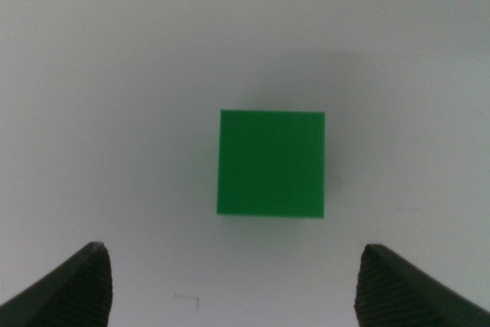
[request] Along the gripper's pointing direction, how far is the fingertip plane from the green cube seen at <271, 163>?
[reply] 7.5 cm
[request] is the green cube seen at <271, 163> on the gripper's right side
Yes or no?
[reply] yes
